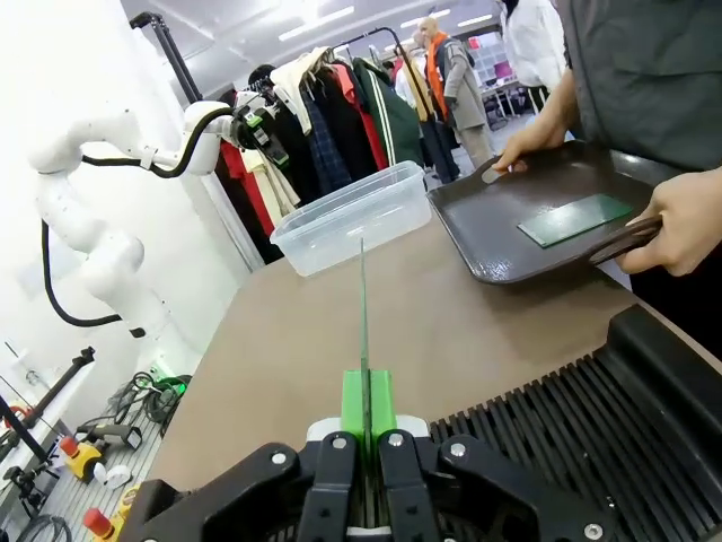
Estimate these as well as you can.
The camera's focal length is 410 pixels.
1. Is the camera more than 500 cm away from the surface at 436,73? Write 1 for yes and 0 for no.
0
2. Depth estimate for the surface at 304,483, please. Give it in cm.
11.2 cm
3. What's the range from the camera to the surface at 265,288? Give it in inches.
34.3 in
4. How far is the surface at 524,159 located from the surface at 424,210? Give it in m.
0.218 m
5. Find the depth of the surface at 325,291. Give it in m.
0.707 m
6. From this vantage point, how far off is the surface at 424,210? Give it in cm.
77.3 cm
